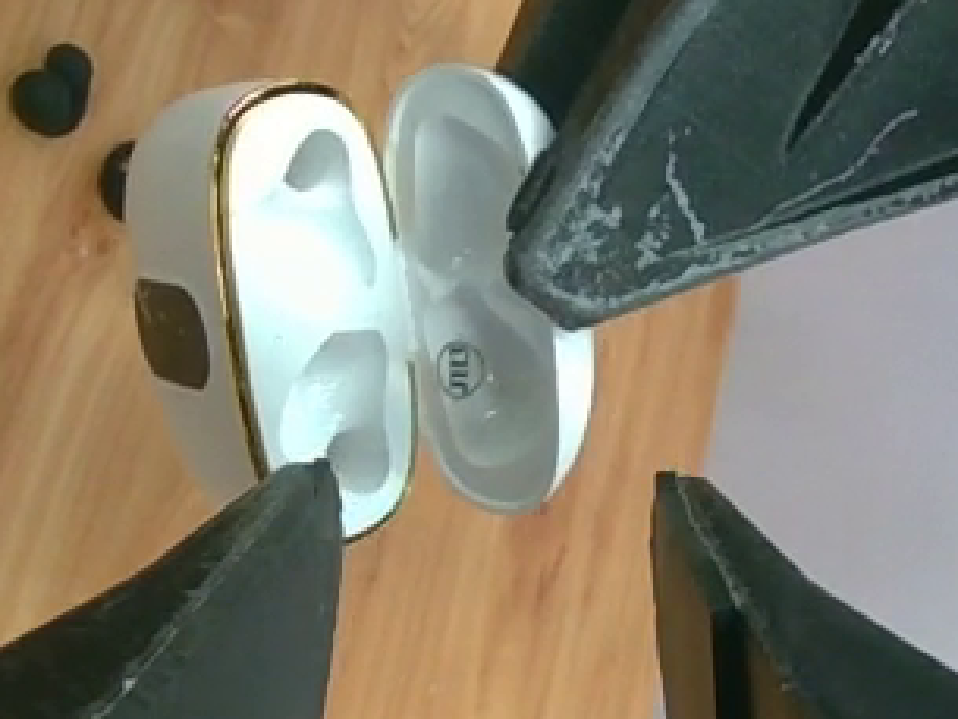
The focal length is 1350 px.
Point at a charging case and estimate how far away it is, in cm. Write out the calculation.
Pixel: (347, 343)
Endpoints: (328, 90), (390, 512)
Size in the image = √((390 − 328)² + (512 − 90)²) = 427 px
Real size ≈ 5.0 cm
Depth = focal length × real size / size in the image = 1350 × 5.0 / 427 = 15.8 cm
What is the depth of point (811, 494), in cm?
72.0
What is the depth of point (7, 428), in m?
0.371
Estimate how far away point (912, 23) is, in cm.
15.7
